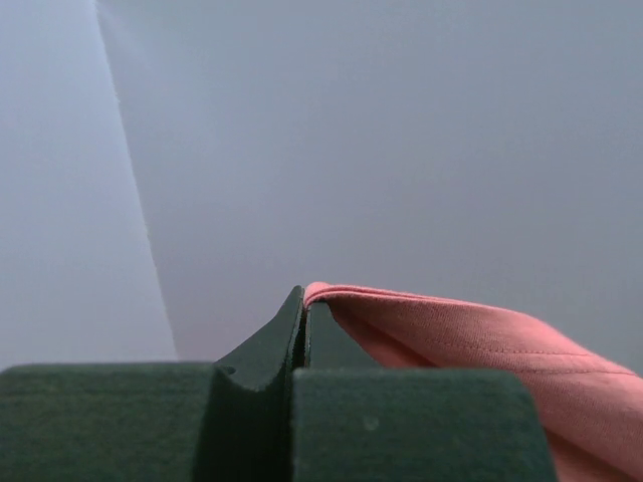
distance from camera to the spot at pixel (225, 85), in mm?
522mm
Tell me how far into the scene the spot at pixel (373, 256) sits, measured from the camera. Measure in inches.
22.5in
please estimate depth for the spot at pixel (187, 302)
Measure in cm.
64.6cm
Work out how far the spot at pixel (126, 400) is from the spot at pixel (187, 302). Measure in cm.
65.3cm
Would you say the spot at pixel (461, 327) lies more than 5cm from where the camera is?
Yep
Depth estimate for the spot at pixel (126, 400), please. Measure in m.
0.032m
